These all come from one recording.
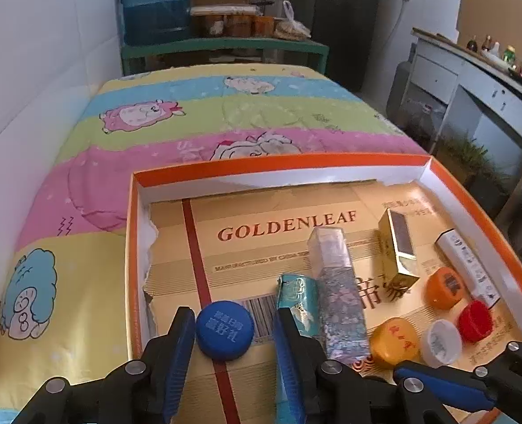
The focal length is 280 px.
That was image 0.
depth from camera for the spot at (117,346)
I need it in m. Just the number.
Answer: 0.120
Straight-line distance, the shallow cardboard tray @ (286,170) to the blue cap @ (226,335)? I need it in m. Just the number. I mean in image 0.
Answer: 0.141
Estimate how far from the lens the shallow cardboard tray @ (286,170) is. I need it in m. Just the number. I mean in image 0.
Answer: 0.220
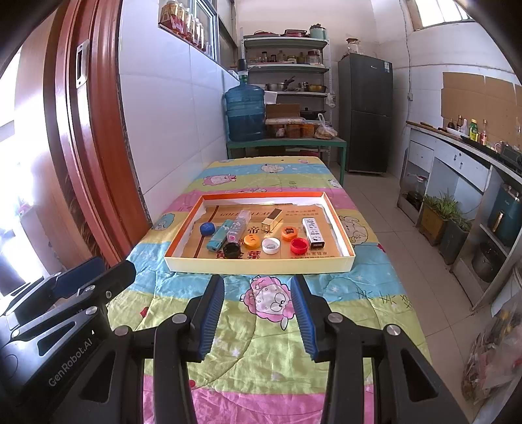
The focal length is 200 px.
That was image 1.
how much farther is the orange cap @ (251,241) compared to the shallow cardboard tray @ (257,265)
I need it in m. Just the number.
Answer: 0.062
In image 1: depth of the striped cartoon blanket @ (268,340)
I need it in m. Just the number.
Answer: 0.210
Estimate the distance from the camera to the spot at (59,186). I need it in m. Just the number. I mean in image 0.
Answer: 0.214
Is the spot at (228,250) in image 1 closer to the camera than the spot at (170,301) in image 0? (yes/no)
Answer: No.
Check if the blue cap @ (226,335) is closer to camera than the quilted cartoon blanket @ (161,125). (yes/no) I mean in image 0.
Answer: Yes.
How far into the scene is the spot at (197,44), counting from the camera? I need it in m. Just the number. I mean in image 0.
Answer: 0.852
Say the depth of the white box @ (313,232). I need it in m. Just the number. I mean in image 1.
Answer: 0.354
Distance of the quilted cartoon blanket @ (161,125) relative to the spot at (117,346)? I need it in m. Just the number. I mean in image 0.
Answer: 0.263
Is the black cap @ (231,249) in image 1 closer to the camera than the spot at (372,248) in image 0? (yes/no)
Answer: No.
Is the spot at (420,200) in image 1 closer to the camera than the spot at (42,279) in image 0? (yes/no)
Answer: No.
